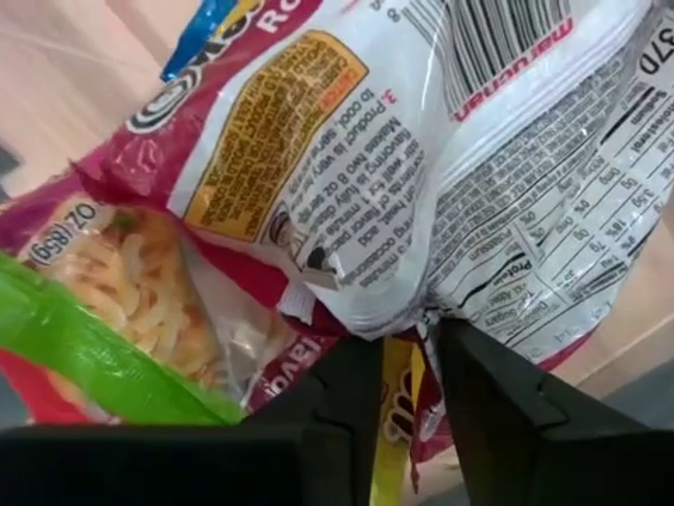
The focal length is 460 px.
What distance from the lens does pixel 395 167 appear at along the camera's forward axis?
8.7 cm

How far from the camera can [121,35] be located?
0.641 feet

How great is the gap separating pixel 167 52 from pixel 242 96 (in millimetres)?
133

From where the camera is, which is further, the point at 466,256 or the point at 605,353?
the point at 605,353

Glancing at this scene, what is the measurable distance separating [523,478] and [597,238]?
2.44 inches

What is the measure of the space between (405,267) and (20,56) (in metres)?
0.203

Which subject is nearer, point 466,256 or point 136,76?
point 466,256

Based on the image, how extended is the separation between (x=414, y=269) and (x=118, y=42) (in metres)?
0.175

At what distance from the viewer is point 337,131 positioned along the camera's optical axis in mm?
85

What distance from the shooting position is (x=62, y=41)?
0.199 m

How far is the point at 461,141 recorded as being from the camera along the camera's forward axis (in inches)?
3.53

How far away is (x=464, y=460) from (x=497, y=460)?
0.060 ft

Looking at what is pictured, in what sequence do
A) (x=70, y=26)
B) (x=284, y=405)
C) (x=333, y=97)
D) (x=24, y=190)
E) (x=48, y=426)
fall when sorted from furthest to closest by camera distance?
(x=24, y=190), (x=70, y=26), (x=333, y=97), (x=284, y=405), (x=48, y=426)

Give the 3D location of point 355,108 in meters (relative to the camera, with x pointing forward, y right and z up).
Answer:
(0.084, 0.004, 0.026)

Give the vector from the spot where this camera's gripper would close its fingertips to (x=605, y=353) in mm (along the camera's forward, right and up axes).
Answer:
(116, 120, -33)

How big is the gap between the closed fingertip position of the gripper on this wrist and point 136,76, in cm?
16.7

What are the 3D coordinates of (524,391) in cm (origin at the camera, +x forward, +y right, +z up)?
(6.7, 2.8, -2.1)

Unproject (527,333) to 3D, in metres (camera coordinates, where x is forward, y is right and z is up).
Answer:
(0.103, 0.044, -0.019)

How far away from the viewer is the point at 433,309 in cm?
9.9

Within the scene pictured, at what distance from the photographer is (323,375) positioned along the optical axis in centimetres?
7.3

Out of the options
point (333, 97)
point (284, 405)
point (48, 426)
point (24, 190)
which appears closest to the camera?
point (48, 426)

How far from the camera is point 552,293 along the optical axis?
10.1 cm

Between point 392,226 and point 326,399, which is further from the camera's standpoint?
point 392,226

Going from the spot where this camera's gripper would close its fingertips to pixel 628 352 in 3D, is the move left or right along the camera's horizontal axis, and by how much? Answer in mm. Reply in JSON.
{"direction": "right", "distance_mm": 131}

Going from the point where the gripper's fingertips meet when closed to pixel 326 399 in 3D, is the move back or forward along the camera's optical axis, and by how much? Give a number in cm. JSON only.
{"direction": "back", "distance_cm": 4.2}

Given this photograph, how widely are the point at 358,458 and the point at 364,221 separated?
1.69 inches

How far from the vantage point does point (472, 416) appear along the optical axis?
3.15 inches
